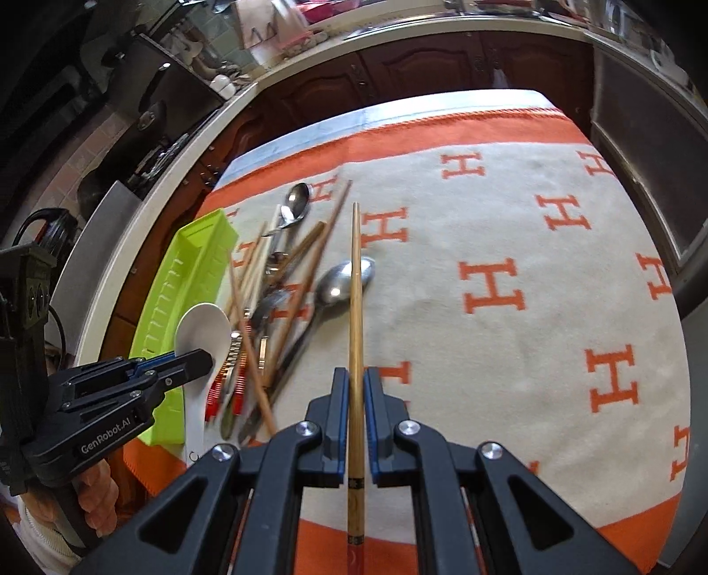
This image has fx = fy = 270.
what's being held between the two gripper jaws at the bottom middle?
a wooden chopstick
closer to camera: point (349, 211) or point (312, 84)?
That's point (349, 211).
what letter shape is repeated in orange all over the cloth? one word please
h
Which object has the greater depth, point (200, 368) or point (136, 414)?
Point (200, 368) lies farther out.
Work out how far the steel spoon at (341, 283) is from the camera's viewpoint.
It's 23.0 cm away.
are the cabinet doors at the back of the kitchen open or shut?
the cabinet doors at the back are shut.
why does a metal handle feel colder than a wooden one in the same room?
metal conducts heat away from your hand faster than wood does.
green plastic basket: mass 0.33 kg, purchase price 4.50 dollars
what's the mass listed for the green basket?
0.33 kg
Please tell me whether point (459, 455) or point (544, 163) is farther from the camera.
Point (544, 163), by depth.
